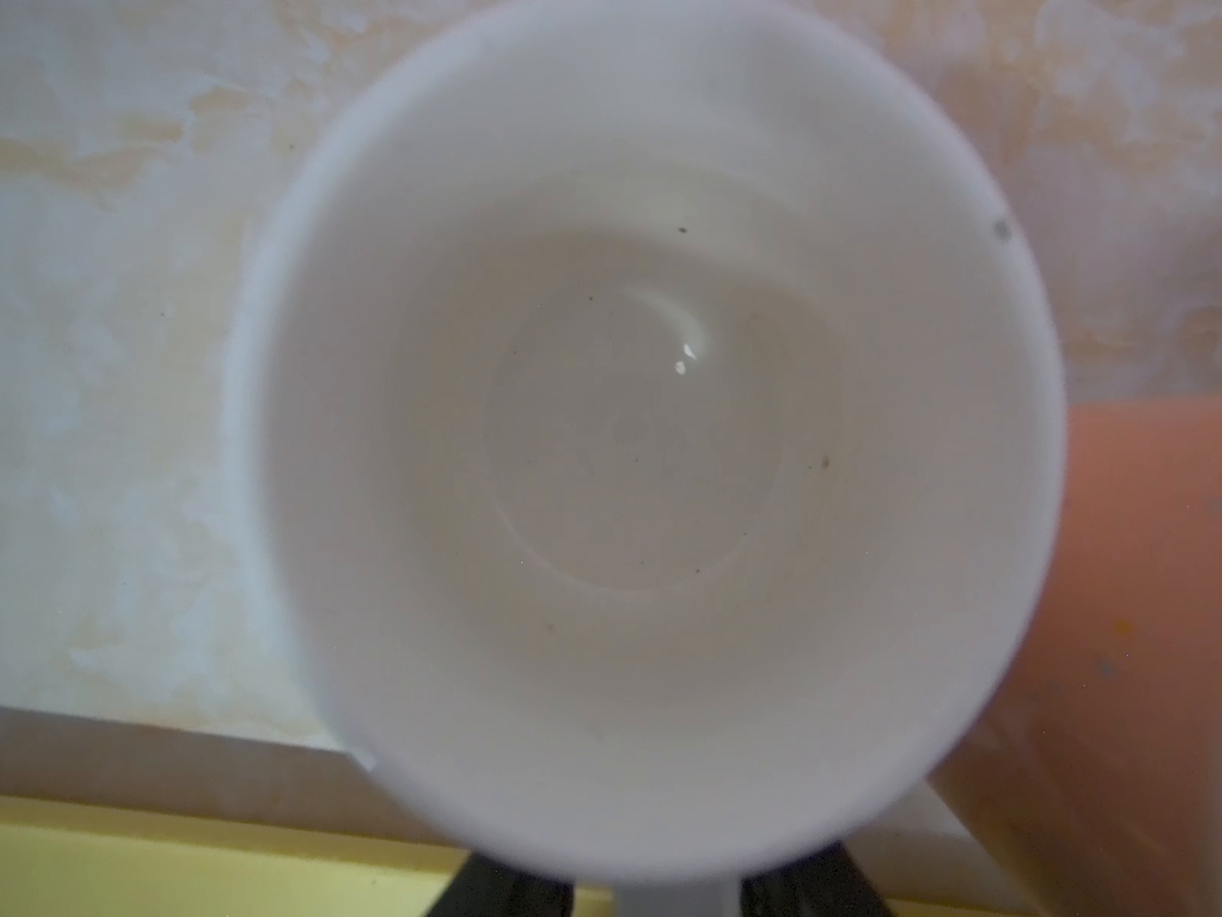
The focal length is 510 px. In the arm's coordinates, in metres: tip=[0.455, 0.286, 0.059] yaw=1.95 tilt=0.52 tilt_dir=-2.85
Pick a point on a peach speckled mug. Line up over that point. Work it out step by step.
Peach speckled mug: pixel (1175, 772)
Going straight down, the gripper lands at: (639, 647)
Offset right in the image: about 0.050 m
Offset up in the image: about 0.018 m (measured parallel to the ground, though from here the point appears below the landing spot)
Image right, in the arm's axes = (cos(yaw), sin(yaw)) = (cos(1.95), sin(1.95)) = (-0.370, 0.929)
Image up, in the arm's axes = (-sin(yaw), cos(yaw)) = (-0.929, -0.370)
Move = offset right * image right + offset up * image up = 0.050 * (-0.370, 0.929) + 0.018 * (-0.929, -0.370) = (-0.035, 0.040) m
Target = tip + move = (0.455, 0.286) + (-0.035, 0.040) = (0.420, 0.326) m
Distance to move = sqrt((-0.035)^2 + 0.040^2) = 0.053 m
Lined up before the move (within 0.02 m)? 0.053 >= 0.02, so no
